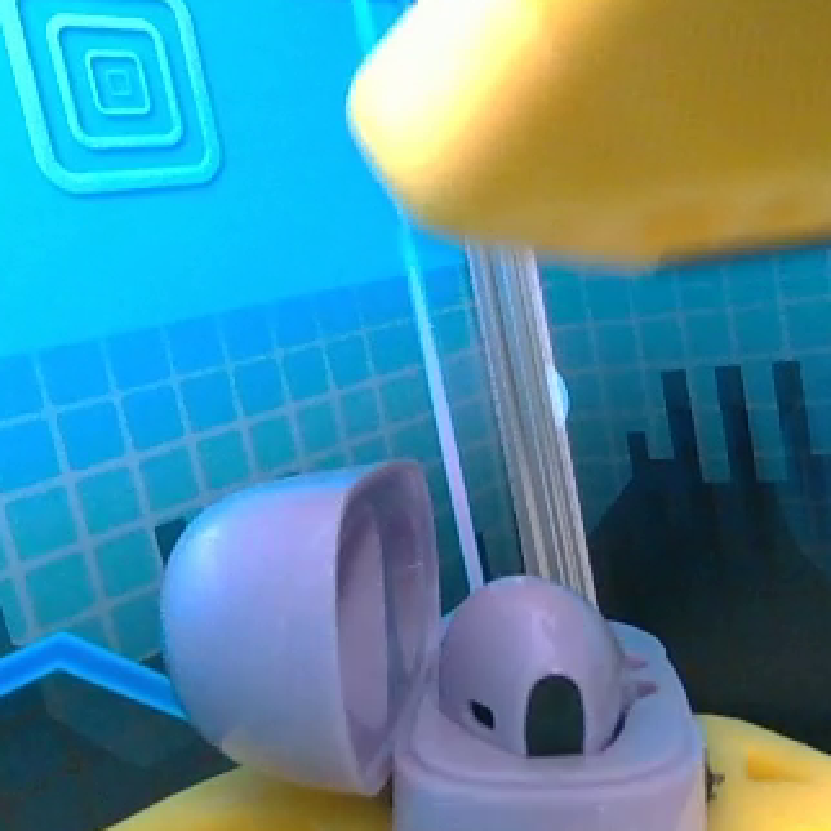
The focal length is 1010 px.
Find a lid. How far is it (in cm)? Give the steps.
Position in the image: (303, 579)
Edges: (294, 477), (309, 784)
Size in pixels = sqrt((309 - 294)^2 + (784 - 477)^2) = 307 px
True size ≈ 1.9 cm
Depth = focal length * true size / size in pixels = 1010 * 1.9 / 307 = 6.3 cm
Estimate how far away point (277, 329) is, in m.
0.62
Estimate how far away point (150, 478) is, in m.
0.55
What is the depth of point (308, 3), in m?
0.66
